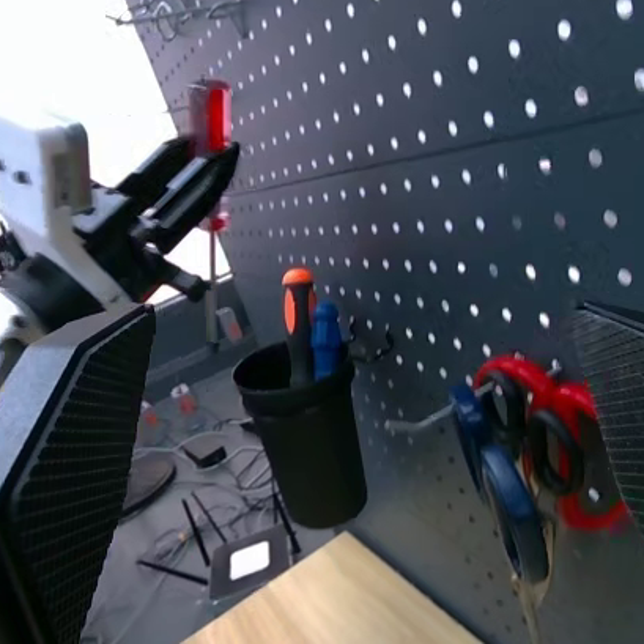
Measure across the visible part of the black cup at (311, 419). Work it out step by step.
Physical size ≈ 12.9 cm
Edges: (282, 344), (350, 518)
Size in the image = √((350 - 282)² + (518 - 344)²) = 187 px
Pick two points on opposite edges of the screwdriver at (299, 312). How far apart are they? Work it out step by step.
Physical size ≈ 7.7 cm
Edges: (298, 268), (303, 384)
Size in the image = √((303 - 298)² + (384 - 268)²) = 116 px
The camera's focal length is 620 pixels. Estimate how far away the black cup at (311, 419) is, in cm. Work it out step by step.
Depth = focal length · physical size / size in the image = 620 · 12.9 / 187 = 42.8 cm
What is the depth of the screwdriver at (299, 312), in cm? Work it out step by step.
Depth = focal length · physical size / size in the image = 620 · 7.7 / 116 = 41.2 cm
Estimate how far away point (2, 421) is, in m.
0.07
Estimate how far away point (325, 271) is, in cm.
45.6
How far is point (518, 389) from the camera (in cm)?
28.4
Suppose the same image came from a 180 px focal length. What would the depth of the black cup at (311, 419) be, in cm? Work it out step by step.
Depth = focal length · physical size / size in the image = 180 · 12.9 / 187 = 12.4 cm
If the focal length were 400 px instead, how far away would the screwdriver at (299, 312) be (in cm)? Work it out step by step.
Depth = focal length · physical size / size in the image = 400 · 7.7 / 116 = 26.6 cm
